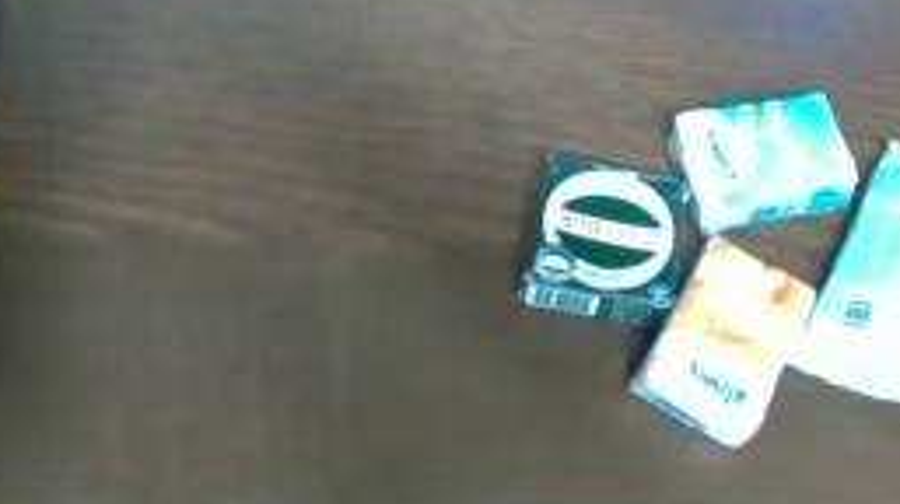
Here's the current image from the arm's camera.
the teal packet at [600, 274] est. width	6.0 centimetres.
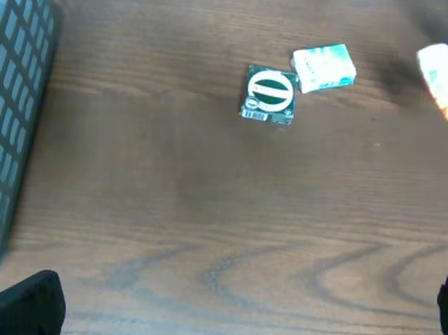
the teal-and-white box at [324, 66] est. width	5.3 centimetres.
